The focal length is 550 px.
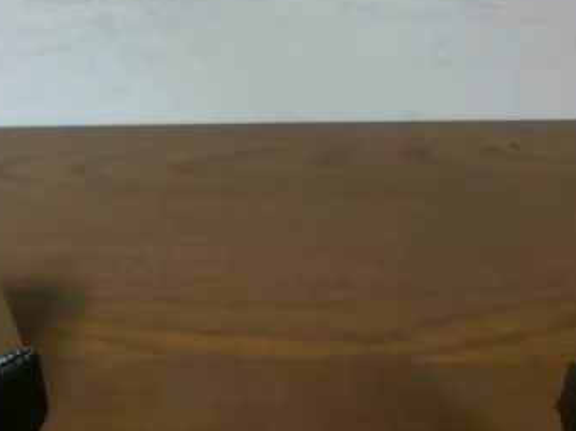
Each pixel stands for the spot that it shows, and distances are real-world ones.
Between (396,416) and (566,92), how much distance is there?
0.45 m

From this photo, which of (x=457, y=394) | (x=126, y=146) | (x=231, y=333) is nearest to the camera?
(x=457, y=394)

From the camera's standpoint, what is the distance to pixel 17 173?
0.54 meters

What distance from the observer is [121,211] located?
18.52 inches

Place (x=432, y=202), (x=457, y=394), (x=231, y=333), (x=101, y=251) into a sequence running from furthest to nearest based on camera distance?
1. (x=432, y=202)
2. (x=101, y=251)
3. (x=231, y=333)
4. (x=457, y=394)

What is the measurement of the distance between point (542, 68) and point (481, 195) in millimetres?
196

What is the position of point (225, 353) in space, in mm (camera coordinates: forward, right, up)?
(329, -37, -82)

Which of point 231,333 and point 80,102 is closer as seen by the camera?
point 231,333

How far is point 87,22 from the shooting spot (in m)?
0.57

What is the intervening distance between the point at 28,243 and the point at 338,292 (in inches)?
9.74

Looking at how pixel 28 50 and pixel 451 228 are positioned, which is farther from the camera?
pixel 28 50

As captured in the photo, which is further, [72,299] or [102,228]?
[102,228]

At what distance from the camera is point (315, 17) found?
55.0cm

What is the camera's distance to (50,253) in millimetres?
422

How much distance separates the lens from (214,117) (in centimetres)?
61.5

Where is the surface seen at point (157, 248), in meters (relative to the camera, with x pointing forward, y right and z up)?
(0.423, -0.099, -0.025)

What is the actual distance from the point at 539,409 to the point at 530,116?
39.6cm

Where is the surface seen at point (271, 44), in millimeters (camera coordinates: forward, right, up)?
(567, -17, 177)

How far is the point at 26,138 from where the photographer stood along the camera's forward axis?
606mm

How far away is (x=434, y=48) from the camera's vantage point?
1.834 feet

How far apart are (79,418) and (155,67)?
1.298 ft

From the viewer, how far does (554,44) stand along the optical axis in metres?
0.55

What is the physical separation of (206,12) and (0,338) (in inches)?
14.62
